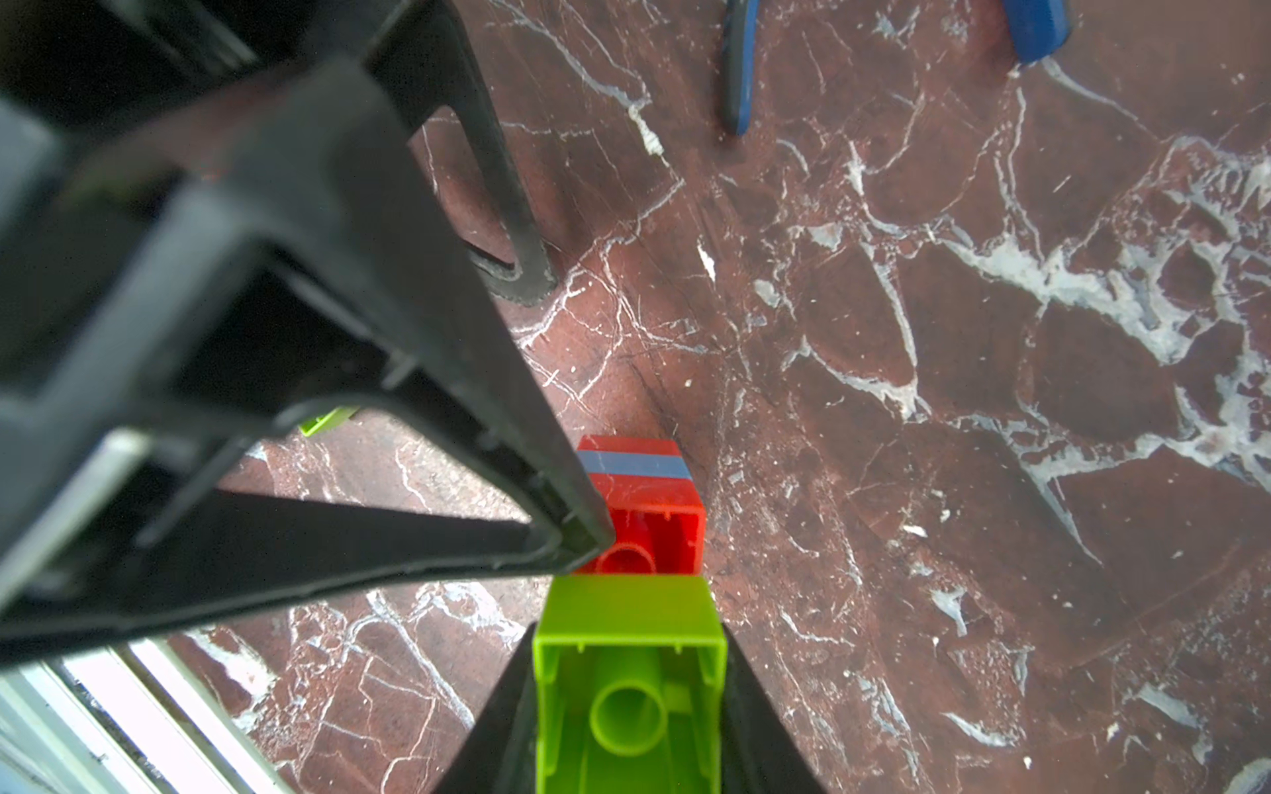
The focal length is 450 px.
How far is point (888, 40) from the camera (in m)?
0.174
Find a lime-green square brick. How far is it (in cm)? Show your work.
Location: (629, 638)
Endpoints: (537, 684), (723, 684)
Apparent size = 723 - 537 = 186 px
Actual size ~ 3.2 cm
Depth = focal length * actual size / apparent size = 450 * 3.2 / 186 = 7.7 cm
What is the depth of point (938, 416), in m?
0.192
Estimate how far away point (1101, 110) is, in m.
0.176
